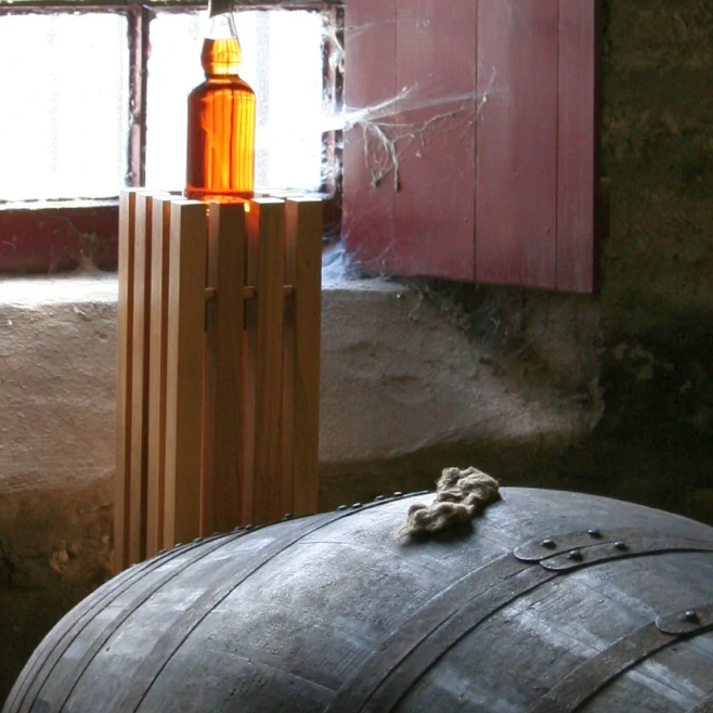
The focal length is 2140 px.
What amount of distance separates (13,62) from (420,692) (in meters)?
1.81

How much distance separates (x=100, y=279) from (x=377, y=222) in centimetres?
48

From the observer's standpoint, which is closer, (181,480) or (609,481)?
(181,480)

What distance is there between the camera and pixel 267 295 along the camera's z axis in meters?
2.67

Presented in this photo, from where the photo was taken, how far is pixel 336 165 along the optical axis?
3643mm

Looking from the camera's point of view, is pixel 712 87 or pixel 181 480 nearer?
pixel 181 480

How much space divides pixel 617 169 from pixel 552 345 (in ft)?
0.97

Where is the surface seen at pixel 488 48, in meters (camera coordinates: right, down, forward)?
(0.20, -0.47, 3.31)

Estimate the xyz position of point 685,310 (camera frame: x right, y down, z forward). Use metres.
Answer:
(0.50, -0.07, 3.24)

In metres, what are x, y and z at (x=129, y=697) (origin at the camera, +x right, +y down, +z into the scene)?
(-0.22, 0.34, 2.10)

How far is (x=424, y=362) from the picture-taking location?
3335 mm

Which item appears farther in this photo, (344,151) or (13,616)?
(344,151)

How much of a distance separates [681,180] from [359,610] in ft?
4.66

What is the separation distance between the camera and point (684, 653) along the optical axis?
1.82 m

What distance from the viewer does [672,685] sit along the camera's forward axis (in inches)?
70.0

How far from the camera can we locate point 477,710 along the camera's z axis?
71.3 inches

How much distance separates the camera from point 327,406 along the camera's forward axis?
319 centimetres

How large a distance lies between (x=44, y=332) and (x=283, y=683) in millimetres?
1289

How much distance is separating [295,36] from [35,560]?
1.08 meters

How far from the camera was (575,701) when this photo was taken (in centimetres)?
178

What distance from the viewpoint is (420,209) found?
345cm
